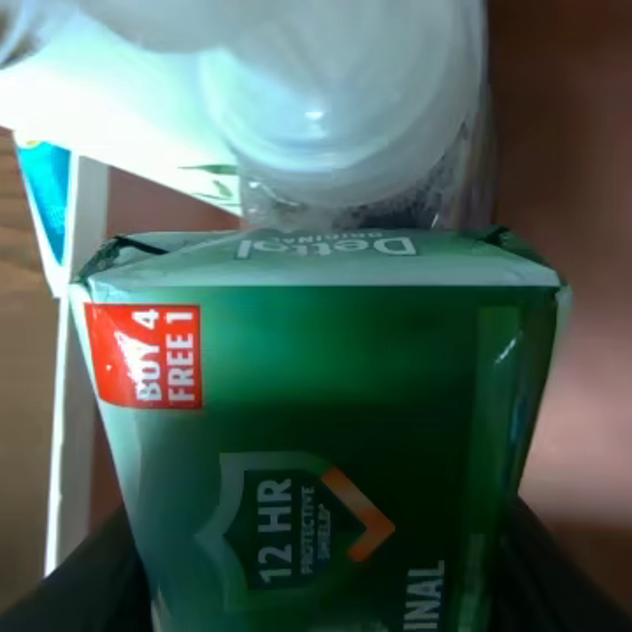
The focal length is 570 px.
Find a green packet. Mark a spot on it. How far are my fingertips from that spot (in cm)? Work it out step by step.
Where the fingertips would meet: pixel (325, 522), depth ≈ 9.5 cm
Green packet: pixel (318, 362), depth ≈ 6.1 cm
Ahead = object depth − fingertip depth = 6.1 − 9.5 = -3.4 cm
Right of the fingertips ≈ -0.1 cm
Down from the fingertips ≈ -3.0 cm
Straight-line distance = √(ahead² + right² + down²) = √((-3.4)² + (-0.1)² + (-3.0)²) = 4.5 cm
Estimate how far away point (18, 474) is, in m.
0.249
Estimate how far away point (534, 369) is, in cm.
6.2
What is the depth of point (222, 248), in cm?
6.9
